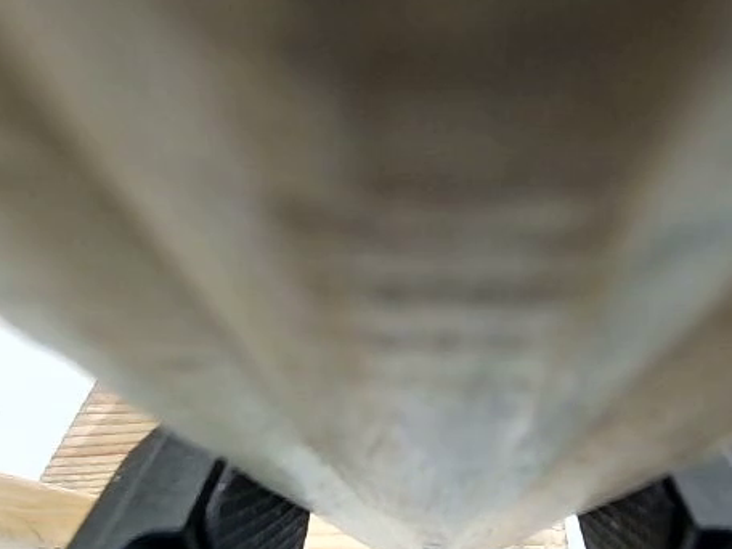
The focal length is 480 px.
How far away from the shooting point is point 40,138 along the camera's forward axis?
3.8 centimetres

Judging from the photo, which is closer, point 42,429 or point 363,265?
point 363,265

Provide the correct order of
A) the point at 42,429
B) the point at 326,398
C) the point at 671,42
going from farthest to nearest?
the point at 42,429 → the point at 326,398 → the point at 671,42

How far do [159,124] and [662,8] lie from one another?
0.034 m

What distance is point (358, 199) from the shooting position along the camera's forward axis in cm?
3.6

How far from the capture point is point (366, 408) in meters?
0.050

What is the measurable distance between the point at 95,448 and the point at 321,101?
23.6 cm

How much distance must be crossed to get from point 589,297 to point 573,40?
0.020 metres

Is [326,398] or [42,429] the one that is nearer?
[326,398]

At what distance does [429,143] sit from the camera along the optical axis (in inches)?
1.32

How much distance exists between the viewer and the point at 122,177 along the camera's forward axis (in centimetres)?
3.8

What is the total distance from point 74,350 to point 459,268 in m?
0.038

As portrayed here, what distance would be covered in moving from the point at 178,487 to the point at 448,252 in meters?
0.043

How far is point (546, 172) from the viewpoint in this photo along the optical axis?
1.32 inches

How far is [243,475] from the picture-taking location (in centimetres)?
6.4

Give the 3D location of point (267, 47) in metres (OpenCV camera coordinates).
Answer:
(-0.006, -0.015, 0.032)

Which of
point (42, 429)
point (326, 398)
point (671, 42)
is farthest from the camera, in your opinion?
point (42, 429)

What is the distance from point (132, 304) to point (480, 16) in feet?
0.119

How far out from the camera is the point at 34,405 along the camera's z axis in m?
0.301

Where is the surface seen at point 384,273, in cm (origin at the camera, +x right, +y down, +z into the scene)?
(0.2, 0.0, 4.0)

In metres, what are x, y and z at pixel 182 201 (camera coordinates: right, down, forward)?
(-0.014, -0.005, 0.039)

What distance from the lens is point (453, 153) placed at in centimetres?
3.4
